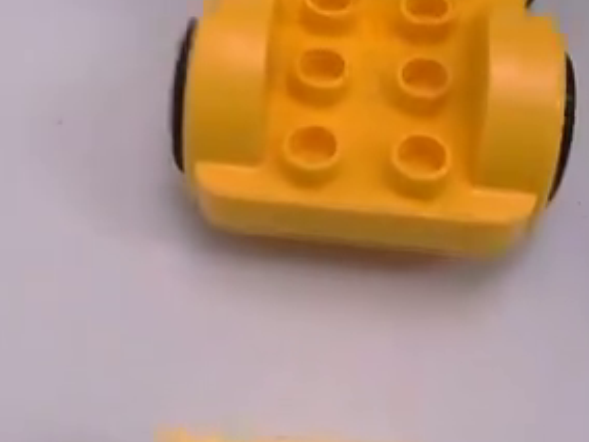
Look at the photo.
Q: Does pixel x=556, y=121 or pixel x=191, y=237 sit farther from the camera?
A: Pixel x=191, y=237
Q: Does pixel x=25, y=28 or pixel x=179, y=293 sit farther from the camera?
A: Pixel x=25, y=28
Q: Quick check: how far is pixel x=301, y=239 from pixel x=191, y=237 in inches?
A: About 0.7 inches
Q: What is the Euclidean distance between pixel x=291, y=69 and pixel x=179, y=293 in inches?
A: About 1.6 inches
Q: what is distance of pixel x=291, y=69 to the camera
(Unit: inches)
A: About 5.0 inches
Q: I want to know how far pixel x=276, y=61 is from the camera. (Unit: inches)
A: About 5.1 inches
